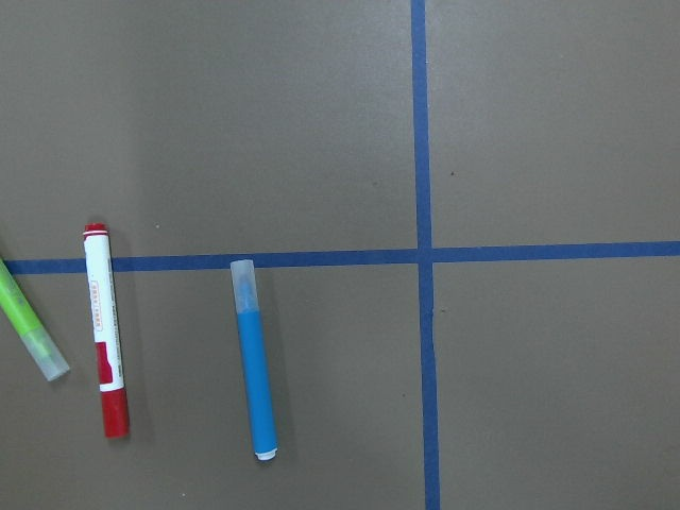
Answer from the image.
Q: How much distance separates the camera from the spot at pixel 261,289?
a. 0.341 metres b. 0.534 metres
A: a
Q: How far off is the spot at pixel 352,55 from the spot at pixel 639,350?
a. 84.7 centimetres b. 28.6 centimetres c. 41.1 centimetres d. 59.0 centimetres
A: b
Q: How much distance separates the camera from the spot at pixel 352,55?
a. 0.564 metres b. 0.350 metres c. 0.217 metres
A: b
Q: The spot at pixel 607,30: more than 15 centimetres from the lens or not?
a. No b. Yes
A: b
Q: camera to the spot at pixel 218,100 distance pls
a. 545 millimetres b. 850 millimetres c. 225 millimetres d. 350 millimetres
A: d
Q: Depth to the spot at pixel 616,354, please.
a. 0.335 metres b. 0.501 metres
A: a
